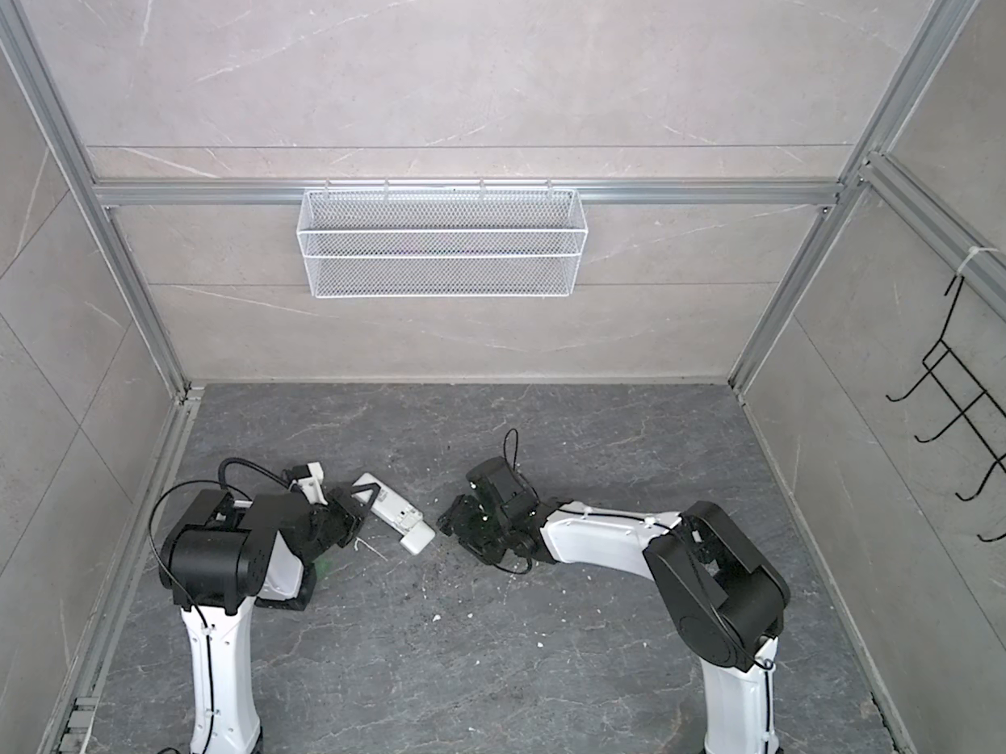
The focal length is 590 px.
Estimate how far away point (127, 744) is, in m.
0.80
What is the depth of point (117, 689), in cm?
84.6
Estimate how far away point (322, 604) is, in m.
0.93
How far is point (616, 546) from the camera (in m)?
0.62
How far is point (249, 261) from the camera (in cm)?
104.4
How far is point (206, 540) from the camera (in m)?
0.59
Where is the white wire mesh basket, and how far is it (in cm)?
(526, 247), 90.2 cm
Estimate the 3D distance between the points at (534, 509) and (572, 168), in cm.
54.5
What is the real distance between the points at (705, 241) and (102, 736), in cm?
120.9
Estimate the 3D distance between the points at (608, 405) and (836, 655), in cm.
56.1
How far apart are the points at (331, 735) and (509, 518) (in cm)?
38.7
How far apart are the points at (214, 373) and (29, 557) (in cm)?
54.0
